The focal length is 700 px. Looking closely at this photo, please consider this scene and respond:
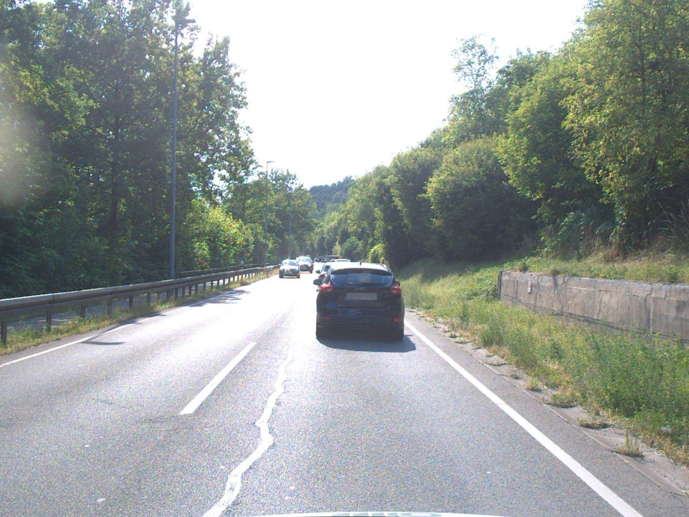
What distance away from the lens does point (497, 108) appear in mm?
38642

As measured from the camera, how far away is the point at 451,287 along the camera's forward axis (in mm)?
28160

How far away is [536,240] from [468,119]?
1801cm

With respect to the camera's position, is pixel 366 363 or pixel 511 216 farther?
pixel 511 216

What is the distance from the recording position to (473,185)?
102ft

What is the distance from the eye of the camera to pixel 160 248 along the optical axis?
4067cm

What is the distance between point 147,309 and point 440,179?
58.3 feet

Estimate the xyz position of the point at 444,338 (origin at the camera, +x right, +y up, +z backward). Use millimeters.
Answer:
(2020, -1539, -14058)

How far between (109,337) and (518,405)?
9.13m

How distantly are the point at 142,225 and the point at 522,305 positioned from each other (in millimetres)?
25544

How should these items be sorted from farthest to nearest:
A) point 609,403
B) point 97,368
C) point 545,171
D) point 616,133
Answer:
point 545,171
point 616,133
point 97,368
point 609,403

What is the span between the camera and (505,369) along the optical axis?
10297mm

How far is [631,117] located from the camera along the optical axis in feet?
47.7

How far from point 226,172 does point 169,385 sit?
117 ft

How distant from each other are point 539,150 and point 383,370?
53.2ft

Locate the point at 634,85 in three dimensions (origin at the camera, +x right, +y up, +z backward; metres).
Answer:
(6.30, 3.56, -15.00)

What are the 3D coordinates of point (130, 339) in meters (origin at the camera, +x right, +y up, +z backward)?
(-4.15, -1.50, -13.53)

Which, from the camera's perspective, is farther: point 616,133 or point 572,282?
point 616,133

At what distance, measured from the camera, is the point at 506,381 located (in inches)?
359

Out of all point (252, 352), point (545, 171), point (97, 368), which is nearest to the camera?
point (97, 368)

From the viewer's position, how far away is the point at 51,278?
23.4 m

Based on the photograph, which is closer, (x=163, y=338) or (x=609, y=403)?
(x=609, y=403)

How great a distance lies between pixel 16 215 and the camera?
20.2 m
